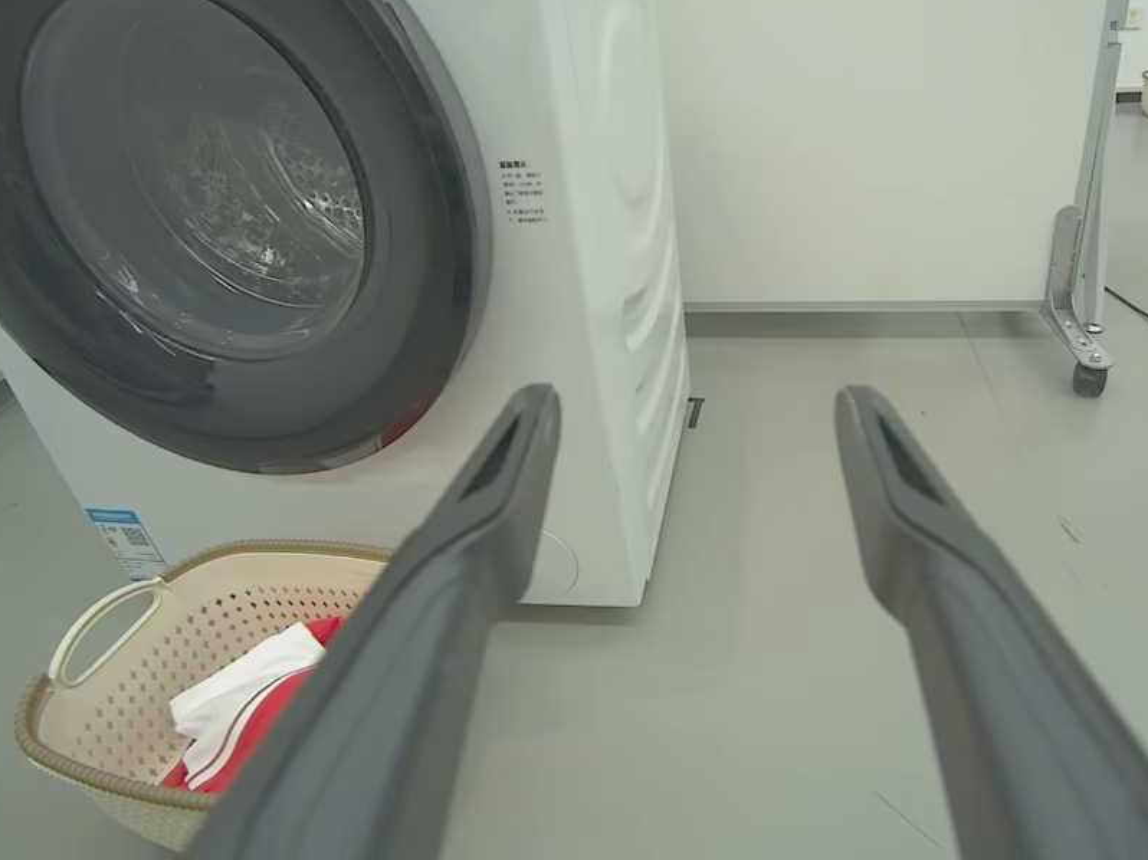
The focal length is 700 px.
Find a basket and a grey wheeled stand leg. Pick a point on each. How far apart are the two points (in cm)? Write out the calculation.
Basket: pixel (263, 584), depth ≈ 67.5 cm
Grey wheeled stand leg: pixel (1063, 265), depth ≈ 109.8 cm
Offset across the image ≈ 109.2 cm
Depth offset = 109.8 - 67.5 = 42.3 cm
Distance = √(offset across the image² + depth offset²) = √(109.2² + 42.3²) = 117.1 cm
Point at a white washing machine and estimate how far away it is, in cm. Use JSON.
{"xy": [251, 56], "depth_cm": 49.7}
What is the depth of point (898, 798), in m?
0.554
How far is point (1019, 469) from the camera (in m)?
0.898
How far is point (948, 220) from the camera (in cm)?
109.4
